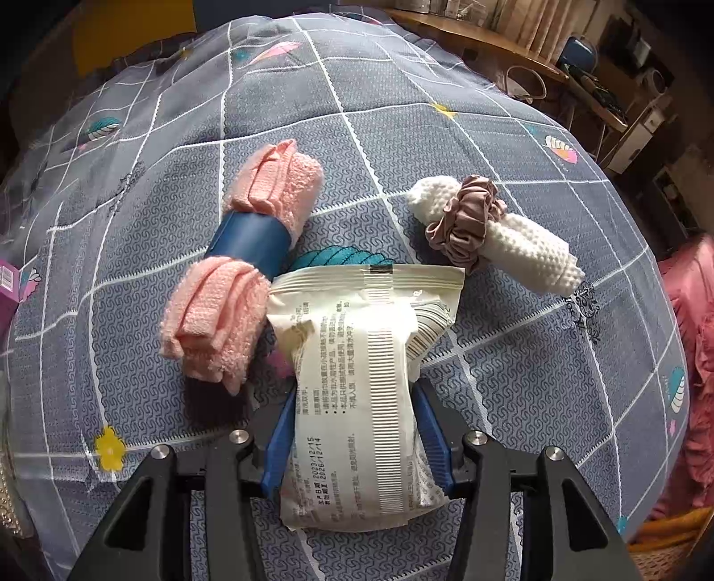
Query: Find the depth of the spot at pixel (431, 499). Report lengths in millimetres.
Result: 81 mm
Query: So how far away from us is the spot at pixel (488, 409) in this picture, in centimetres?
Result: 12.5 cm
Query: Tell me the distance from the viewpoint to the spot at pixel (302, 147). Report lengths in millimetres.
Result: 179 mm
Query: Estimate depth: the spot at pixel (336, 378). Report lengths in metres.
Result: 0.094 m
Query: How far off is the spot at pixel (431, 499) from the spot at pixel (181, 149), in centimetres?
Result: 29.5 cm
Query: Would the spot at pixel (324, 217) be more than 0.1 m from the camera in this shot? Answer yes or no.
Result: yes
